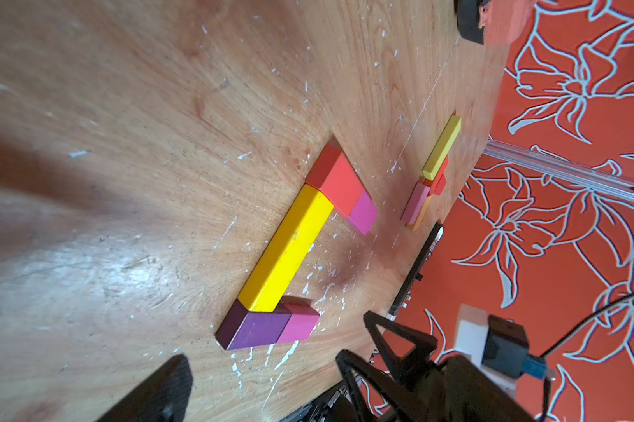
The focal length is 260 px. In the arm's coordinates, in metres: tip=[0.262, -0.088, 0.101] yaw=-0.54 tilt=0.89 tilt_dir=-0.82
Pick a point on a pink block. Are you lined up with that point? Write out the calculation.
Pink block: at (420, 194)
Where the gripper would land if lowered straight down: (192, 252)
Error right in the picture: about 0.318 m
Error up in the picture: about -0.122 m, ignoring height (the point only appears above the landing spot because of the viewpoint)
Picture right, in the arm's axes = (cos(yaw), sin(yaw)) = (cos(-0.54), sin(-0.54)) = (0.858, -0.514)
Picture up, in the arm's axes = (-sin(yaw), cos(yaw)) = (0.514, 0.858)
Move = error right * picture right + error up * picture up = 0.318 * (0.858, -0.514) + (-0.122) * (0.514, 0.858) = (0.210, -0.268) m
Goal = tip + move = (0.262, -0.088) + (0.210, -0.268) = (0.472, -0.356) m
Distance to move = sqrt(0.210^2 + (-0.268)^2) = 0.340 m
Lined up (within 0.02 m)? 0.340 >= 0.02, so no
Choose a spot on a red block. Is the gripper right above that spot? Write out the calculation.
Red block: at (331, 176)
Where the gripper would land if lowered straight down: (192, 252)
Error right in the picture: about 0.097 m
Error up in the picture: about 0.006 m
Picture right, in the arm's axes = (cos(yaw), sin(yaw)) = (cos(-0.54), sin(-0.54)) = (0.858, -0.514)
Picture up, in the arm's axes = (-sin(yaw), cos(yaw)) = (0.514, 0.858)
Move = error right * picture right + error up * picture up = 0.097 * (0.858, -0.514) + 0.006 * (0.514, 0.858) = (0.086, -0.045) m
Goal = tip + move = (0.262, -0.088) + (0.086, -0.045) = (0.348, -0.133) m
Distance to move = sqrt(0.086^2 + (-0.045)^2) = 0.097 m
Lined up (within 0.02 m)? 0.097 >= 0.02, so no
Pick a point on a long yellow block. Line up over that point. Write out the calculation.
Long yellow block: at (290, 244)
Where the gripper would land if lowered straight down: (192, 252)
Error right in the picture: about 0.055 m
Error up in the picture: about -0.026 m, ignoring height (the point only appears above the landing spot because of the viewpoint)
Picture right, in the arm's axes = (cos(yaw), sin(yaw)) = (cos(-0.54), sin(-0.54)) = (0.858, -0.514)
Picture up, in the arm's axes = (-sin(yaw), cos(yaw)) = (0.514, 0.858)
Move = error right * picture right + error up * picture up = 0.055 * (0.858, -0.514) + (-0.026) * (0.514, 0.858) = (0.034, -0.051) m
Goal = tip + move = (0.262, -0.088) + (0.034, -0.051) = (0.296, -0.139) m
Distance to move = sqrt(0.034^2 + (-0.051)^2) = 0.061 m
Lined up before the move (within 0.02 m)? 0.061 >= 0.02, so no
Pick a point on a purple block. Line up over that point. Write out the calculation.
Purple block: at (246, 330)
Where the gripper would land if lowered straight down: (192, 252)
Error right in the picture: about 0.009 m
Error up in the picture: about -0.070 m
Picture right, in the arm's axes = (cos(yaw), sin(yaw)) = (cos(-0.54), sin(-0.54)) = (0.858, -0.514)
Picture up, in the arm's axes = (-sin(yaw), cos(yaw)) = (0.514, 0.858)
Move = error right * picture right + error up * picture up = 0.009 * (0.858, -0.514) + (-0.070) * (0.514, 0.858) = (-0.028, -0.065) m
Goal = tip + move = (0.262, -0.088) + (-0.028, -0.065) = (0.234, -0.153) m
Distance to move = sqrt((-0.028)^2 + (-0.065)^2) = 0.071 m
Lined up before the move (within 0.02 m)? 0.071 >= 0.02, so no
